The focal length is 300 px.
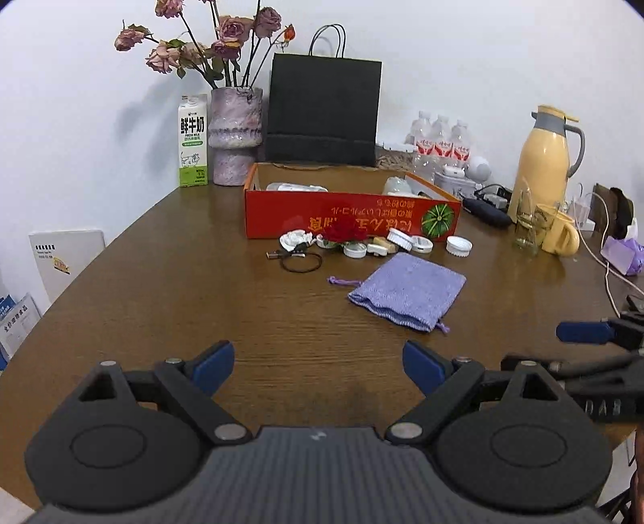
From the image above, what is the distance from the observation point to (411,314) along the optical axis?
0.864ft

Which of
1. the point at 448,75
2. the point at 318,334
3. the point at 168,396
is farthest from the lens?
the point at 448,75

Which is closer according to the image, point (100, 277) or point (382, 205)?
point (100, 277)

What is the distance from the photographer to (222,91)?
22.08 inches

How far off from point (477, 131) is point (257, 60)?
658 millimetres

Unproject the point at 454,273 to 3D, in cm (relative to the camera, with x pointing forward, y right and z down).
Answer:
(35.4, 17.0, 0.5)

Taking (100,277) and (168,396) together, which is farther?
(100,277)

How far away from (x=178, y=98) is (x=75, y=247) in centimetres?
64.2

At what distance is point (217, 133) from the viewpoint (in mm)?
613

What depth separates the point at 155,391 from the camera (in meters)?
0.082

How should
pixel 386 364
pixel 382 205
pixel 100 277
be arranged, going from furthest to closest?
pixel 382 205
pixel 100 277
pixel 386 364

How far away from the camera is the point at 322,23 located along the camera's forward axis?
588 mm

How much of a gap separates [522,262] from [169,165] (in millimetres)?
875

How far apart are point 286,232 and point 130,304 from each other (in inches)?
8.96

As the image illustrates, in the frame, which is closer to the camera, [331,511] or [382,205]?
[331,511]

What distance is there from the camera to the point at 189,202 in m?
0.563

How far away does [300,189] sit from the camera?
0.421 meters

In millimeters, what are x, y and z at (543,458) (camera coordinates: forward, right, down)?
(39, 46, 39)

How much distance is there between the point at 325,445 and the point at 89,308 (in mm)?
310

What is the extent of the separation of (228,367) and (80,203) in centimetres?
100.8

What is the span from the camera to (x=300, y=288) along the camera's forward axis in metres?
0.313

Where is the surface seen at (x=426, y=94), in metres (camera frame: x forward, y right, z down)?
(0.698, 0.295, -0.485)

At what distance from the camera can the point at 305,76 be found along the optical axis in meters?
0.576
